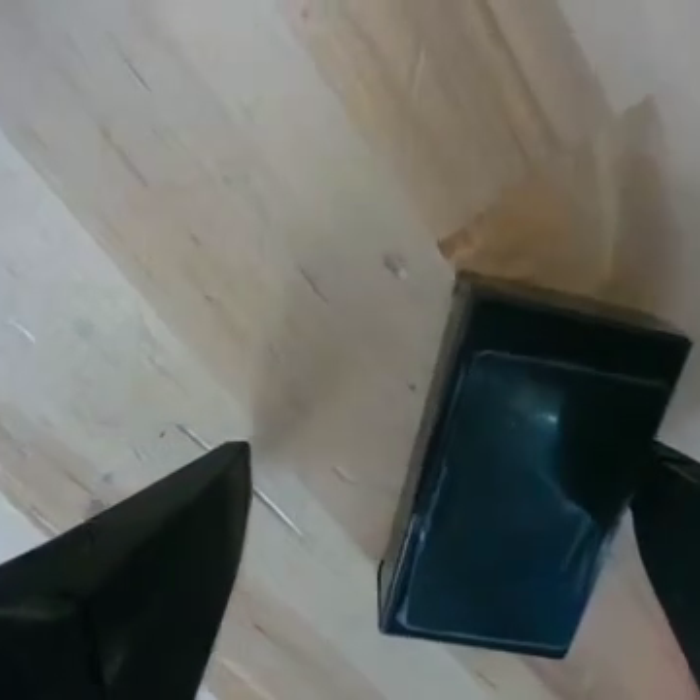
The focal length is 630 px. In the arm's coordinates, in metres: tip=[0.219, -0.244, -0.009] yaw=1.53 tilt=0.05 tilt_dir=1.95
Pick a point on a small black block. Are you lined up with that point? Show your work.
Small black block: pixel (535, 494)
Spot straight below the gripper: (441, 466)
Error right in the picture ≈ 0.014 m
Error up in the picture ≈ 0.001 m
Picture right, in the arm's axes = (cos(yaw), sin(yaw)) = (cos(1.53), sin(1.53)) = (0.041, 0.999)
Picture up, in the arm's axes = (-sin(yaw), cos(yaw)) = (-0.999, 0.041)
Move = error right × picture right + error up × picture up = 0.014 × (0.041, 0.999) + 0.001 × (-0.999, 0.041) = (0.000, 0.014) m
New position = tip + move = (0.219, -0.244) + (0.000, 0.014) = (0.219, -0.230) m
Length of the move = √(0.000² + 0.014²) = 0.014 m
Lined up (within 0.02 m)? 0.014 < 0.02, so yes
